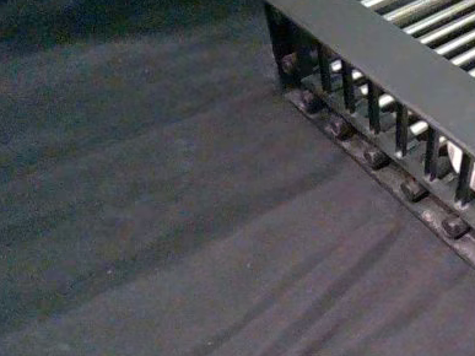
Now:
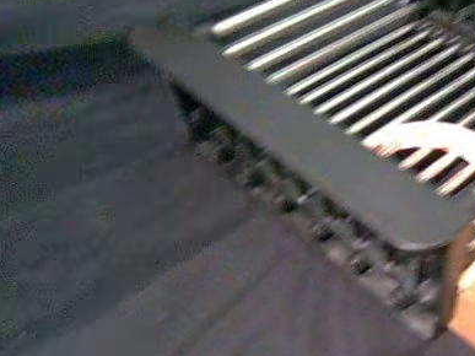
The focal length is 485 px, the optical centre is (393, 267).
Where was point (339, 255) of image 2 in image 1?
[433, 218]
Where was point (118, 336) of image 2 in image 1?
[203, 281]
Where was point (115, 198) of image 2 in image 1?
[202, 141]
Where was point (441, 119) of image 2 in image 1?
out of view
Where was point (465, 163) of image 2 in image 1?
out of view
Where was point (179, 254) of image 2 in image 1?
[266, 203]
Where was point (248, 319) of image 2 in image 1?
[335, 276]
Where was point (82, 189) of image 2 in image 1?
[170, 130]
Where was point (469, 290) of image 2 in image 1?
out of view
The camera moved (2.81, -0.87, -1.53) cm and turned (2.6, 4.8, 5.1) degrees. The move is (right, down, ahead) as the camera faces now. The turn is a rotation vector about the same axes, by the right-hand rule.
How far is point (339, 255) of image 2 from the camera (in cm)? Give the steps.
Match in image 1: (433, 218)
Lens distortion: small
With the camera's turn undone = (433, 218) rotated by (-2.6, -4.8, -5.1) degrees = (389, 239)
Disparity in x = 389 - 339 = 50 px
Pixels from centre = 389 - 393 = -4 px
Depth = (focal length * move right - pixels from centre * move ahead) / disparity = (485 * 2.81 - (-4) * (-1.53)) / 50 = (1362.85 - 6.12) / 50 = 1356.73 / 50 = 27.1 cm
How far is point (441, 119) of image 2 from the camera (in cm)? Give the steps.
Match in image 1: out of view, so can't triangulate
Estimated depth ~ 33.2 cm
